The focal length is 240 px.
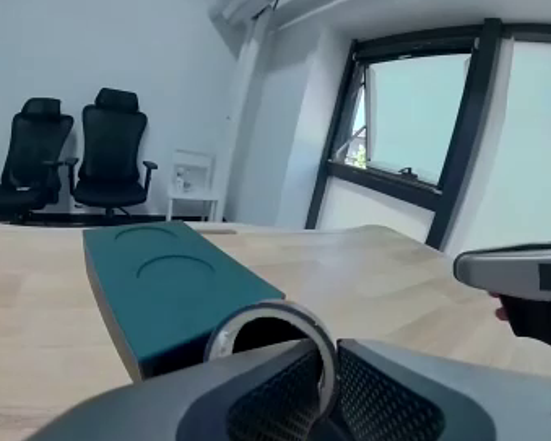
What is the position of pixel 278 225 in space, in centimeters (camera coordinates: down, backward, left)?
(3.4, -171.2, -2.0)

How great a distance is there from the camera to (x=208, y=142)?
7.790ft

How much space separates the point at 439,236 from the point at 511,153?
0.500m

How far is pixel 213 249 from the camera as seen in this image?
330 millimetres

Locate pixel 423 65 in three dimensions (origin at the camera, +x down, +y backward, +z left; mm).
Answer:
(-930, -1126, -825)

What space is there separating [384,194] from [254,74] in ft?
5.494

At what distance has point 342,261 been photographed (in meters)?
0.535

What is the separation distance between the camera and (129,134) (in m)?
1.890

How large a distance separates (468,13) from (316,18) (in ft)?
3.339

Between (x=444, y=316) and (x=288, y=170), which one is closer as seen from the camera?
(x=444, y=316)

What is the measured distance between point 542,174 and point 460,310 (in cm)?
82.8

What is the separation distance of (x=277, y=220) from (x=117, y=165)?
1405mm

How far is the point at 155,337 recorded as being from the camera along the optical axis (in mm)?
171

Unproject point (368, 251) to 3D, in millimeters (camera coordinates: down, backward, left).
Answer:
(85, -626, -248)

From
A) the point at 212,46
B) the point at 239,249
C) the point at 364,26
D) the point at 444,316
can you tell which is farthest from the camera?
the point at 212,46

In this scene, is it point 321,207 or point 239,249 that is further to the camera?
point 321,207

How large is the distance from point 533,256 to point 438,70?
4.837 feet

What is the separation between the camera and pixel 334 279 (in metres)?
0.447

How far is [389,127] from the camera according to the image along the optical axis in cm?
149.8

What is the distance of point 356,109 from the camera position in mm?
1604

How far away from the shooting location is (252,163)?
2.109 m

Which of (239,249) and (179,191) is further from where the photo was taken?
(179,191)

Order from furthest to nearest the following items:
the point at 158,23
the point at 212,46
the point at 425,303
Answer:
the point at 212,46 > the point at 158,23 > the point at 425,303
